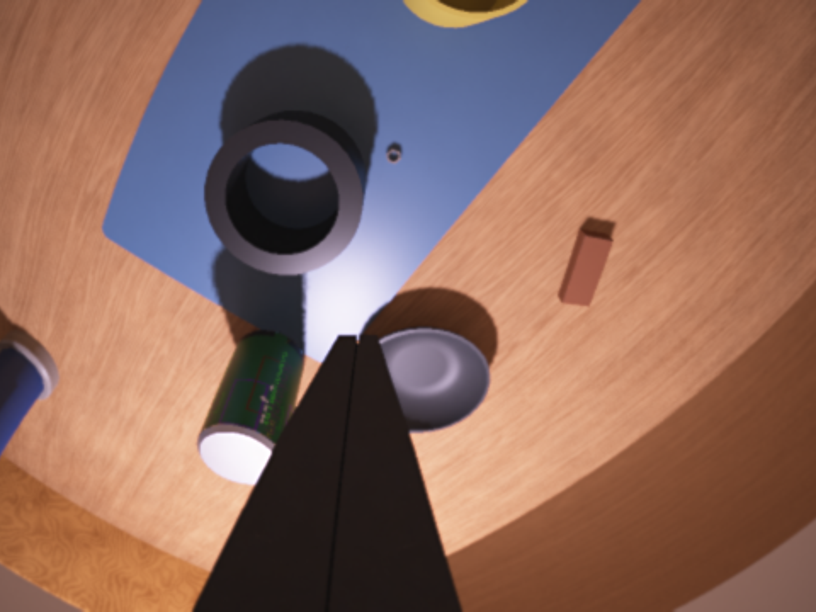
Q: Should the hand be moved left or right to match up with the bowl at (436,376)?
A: Right
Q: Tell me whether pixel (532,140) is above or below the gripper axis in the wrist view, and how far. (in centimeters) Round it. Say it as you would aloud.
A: Four centimetres up
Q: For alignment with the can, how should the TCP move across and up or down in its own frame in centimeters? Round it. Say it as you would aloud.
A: Nine centimetres left, thirteen centimetres down
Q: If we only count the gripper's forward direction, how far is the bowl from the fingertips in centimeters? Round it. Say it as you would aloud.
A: Twenty centimetres
